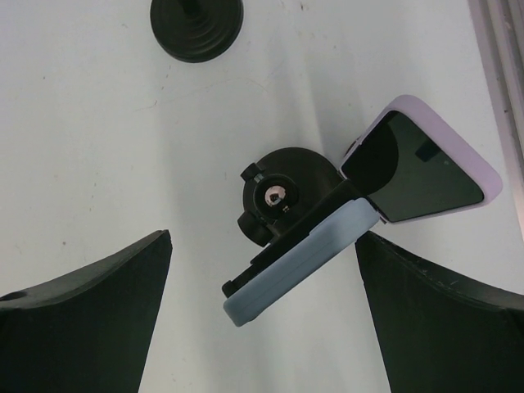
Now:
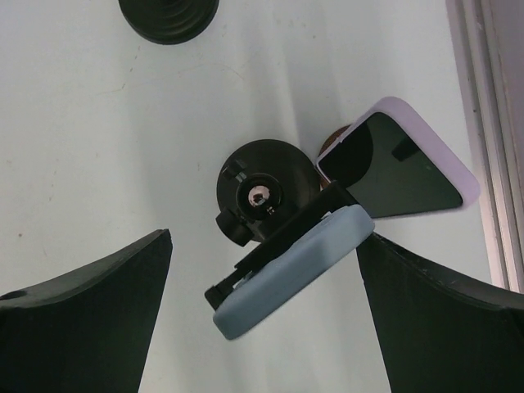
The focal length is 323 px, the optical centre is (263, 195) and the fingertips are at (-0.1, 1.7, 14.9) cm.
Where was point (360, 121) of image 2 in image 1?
[377, 121]
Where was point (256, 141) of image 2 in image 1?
[281, 149]
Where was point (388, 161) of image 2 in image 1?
[413, 163]
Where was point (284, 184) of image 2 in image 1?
[303, 187]
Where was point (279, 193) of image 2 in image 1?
[295, 193]
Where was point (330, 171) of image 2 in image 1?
[353, 175]
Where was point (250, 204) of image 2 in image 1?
[266, 204]
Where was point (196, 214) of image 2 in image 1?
[225, 223]
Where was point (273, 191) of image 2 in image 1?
[289, 190]
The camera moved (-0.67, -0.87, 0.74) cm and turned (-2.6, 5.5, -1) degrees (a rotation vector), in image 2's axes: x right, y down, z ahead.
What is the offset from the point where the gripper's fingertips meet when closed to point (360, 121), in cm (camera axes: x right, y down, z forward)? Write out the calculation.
Same point in image 1: (377, 121)
Lens distortion: small
With the camera's turn undone = (377, 121) rotated by (2.6, -5.5, 1) degrees = (346, 109)
Parallax in x = 346 - 360 = -14 px
Pixels from centre = 346 - 263 = 83 px
Depth = (focal length · move right - pixels from centre · move ahead) / parallax = (323 · (-0.67) - 83 · 0.74) / (-14) = (-216.41 - 61.42) / (-14) = -277.83 / (-14) = 19.8 cm
Right of the camera = (x - centre x) · depth / focal length = (360 - 263) · 19.8 / 323 = 5.9 cm
Down from the camera = (y - centre y) · depth / focal length = (121 - 195) · 19.8 / 323 = -4.5 cm
From the fingertips = (right, down, depth) - fingertips = (5.9, -4.5, 19.8) - (-0.1, 1.7, 14.9) = (6.0, -6.2, 4.9) cm
Is that point where the fingertips would close? no
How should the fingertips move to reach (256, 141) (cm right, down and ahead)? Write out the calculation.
Same point in image 1: (281, 149)
Lens distortion: small
With the camera's turn undone = (281, 149) rotated by (2.6, -5.5, 1) degrees = (251, 134)
Parallax in y = 134 - 141 = -7 px, too small to triangulate
Depth ≈ 35.8 cm
Right of the camera = (x - centre x) · depth / focal length = (256 - 263) · 35.8 / 323 = -0.8 cm
Down from the camera = (y - centre y) · depth / focal length = (141 - 195) · 35.8 / 323 = -6.0 cm
From the fingertips = (right, down, depth) - fingertips = (-0.8, -6.0, 35.8) - (-0.1, 1.7, 14.9) = (-0.7, -7.7, 20.9) cm
Is that point where the fingertips would close? no
